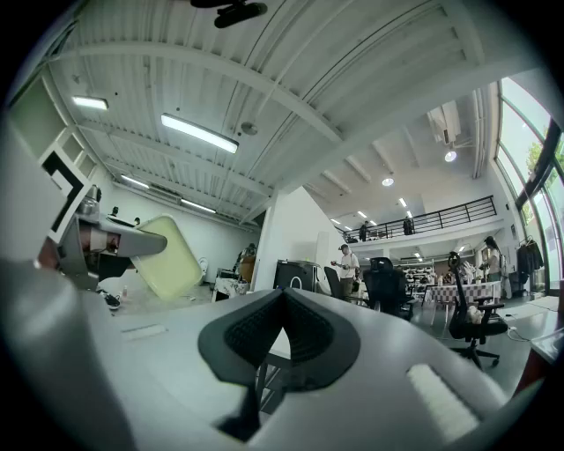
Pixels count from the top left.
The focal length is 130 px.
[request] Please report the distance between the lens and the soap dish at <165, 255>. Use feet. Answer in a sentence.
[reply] The estimated depth of the soap dish at <165, 255> from the camera is 0.5 feet.
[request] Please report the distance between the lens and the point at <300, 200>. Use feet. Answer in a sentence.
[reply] The estimated depth of the point at <300, 200> from the camera is 13.1 feet.
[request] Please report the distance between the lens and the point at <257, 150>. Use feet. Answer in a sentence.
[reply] The estimated depth of the point at <257, 150> from the camera is 6.4 feet.
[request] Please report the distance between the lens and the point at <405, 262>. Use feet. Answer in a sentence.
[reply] The estimated depth of the point at <405, 262> from the camera is 16.2 feet.
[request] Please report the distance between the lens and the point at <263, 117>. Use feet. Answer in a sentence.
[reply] The estimated depth of the point at <263, 117> from the camera is 4.6 feet.
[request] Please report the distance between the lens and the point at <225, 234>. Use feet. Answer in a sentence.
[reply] The estimated depth of the point at <225, 234> from the camera is 16.5 feet.
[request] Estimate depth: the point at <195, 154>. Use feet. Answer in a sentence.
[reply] In camera coordinates, the point at <195, 154> has a depth of 7.0 feet.
